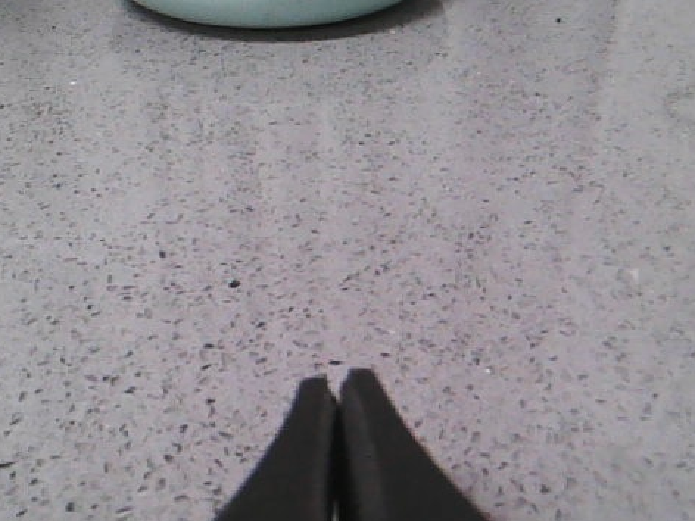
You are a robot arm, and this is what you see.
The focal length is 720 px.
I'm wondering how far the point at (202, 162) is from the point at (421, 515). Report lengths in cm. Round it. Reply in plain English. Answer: Best guess: 21cm.
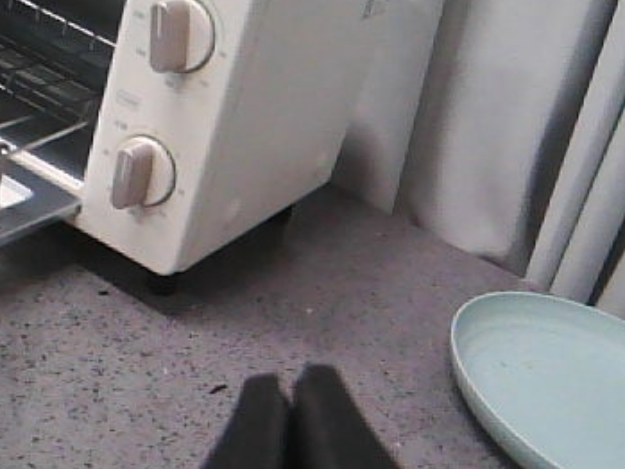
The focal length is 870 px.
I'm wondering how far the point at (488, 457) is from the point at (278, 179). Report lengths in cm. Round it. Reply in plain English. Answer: Best guess: 20cm.
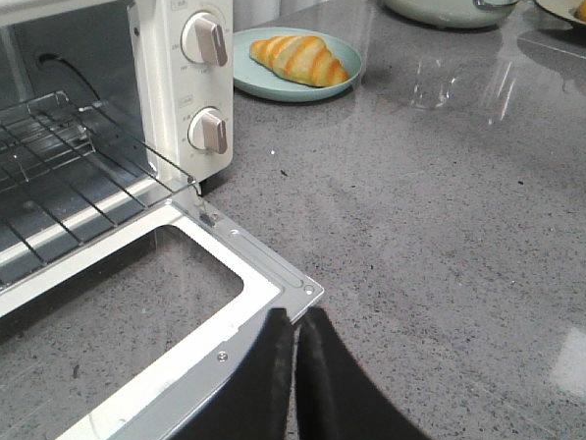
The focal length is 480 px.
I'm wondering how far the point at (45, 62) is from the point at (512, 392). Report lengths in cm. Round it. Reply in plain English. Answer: Best guess: 45cm.
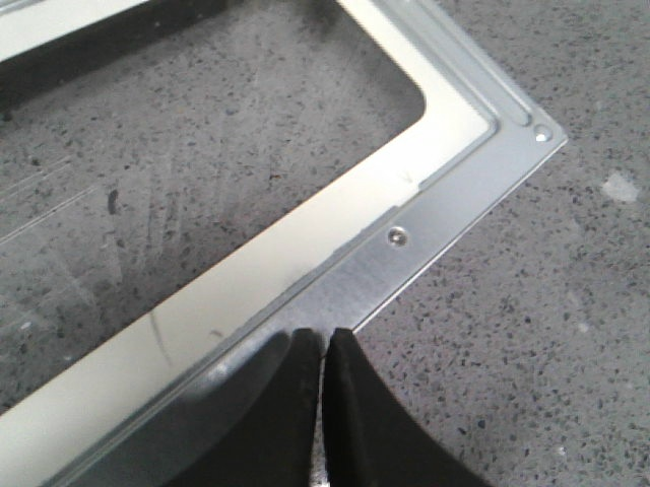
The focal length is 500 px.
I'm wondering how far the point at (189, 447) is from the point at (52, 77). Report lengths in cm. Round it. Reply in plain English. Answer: Best guess: 15cm.
